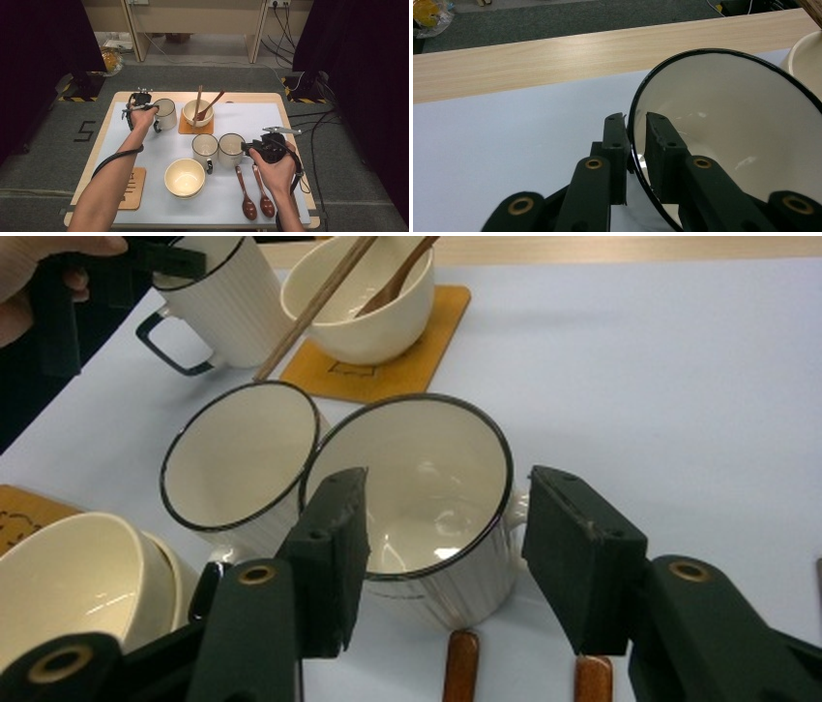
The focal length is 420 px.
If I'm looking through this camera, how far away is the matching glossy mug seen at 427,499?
Roughly 25.5 cm
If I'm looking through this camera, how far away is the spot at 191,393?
Roughly 40.3 cm
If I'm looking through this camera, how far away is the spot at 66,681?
Roughly 4.9 cm
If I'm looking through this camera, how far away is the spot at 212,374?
Roughly 40.9 cm
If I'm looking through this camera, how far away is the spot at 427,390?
Roughly 32.6 cm
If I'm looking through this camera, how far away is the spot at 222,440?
Roughly 24.1 cm
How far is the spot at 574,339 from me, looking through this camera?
Roughly 31.3 cm
